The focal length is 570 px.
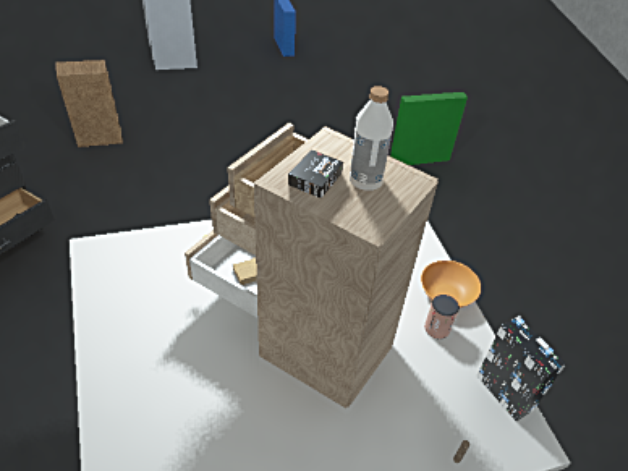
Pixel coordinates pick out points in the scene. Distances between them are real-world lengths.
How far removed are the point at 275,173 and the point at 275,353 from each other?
50.8 cm

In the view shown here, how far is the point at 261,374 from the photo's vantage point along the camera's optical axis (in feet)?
4.66

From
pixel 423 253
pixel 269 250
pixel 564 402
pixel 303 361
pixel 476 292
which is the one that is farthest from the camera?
pixel 564 402

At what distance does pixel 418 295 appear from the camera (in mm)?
1637

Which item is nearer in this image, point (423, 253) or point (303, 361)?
point (303, 361)

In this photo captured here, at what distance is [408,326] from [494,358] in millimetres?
276

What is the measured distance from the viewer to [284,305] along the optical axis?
49.24 inches

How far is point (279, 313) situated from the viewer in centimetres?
128.2

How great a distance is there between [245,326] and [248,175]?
0.52 metres

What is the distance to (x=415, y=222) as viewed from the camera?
1101 millimetres

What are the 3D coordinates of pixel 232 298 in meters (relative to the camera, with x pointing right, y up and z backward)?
(-0.197, -0.155, -1.410)

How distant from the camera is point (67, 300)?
263.8 centimetres

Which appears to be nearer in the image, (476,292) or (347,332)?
(347,332)

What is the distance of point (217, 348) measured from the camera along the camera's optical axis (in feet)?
4.83

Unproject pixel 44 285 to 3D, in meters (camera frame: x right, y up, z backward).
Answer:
(-1.199, -0.233, -2.691)

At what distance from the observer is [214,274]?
1.39 metres

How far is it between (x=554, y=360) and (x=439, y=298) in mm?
352
